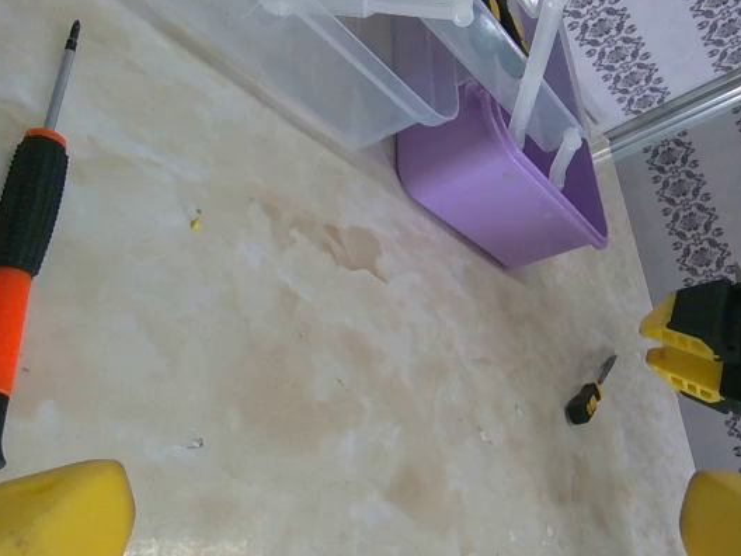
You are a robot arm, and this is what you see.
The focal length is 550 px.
end effector tip to the small screwdriver at pixel (x=583, y=406) distance ... 34 centimetres
end effector tip to the orange-and-black screwdriver at pixel (x=37, y=176) distance ... 13 centimetres
